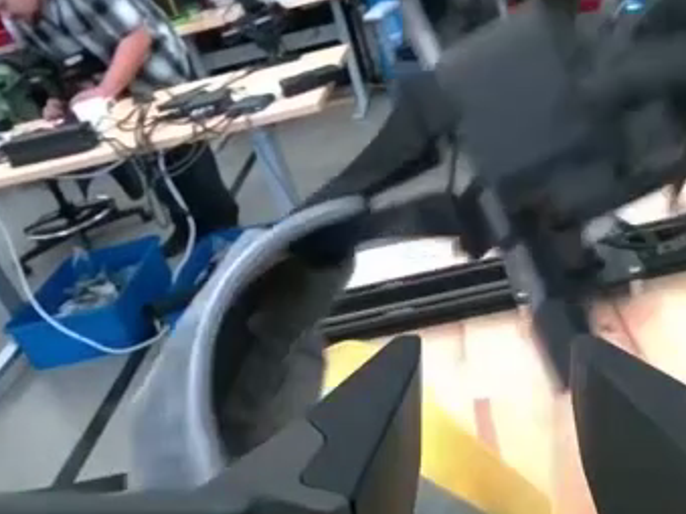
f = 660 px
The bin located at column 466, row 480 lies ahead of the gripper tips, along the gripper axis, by 11.0 in.
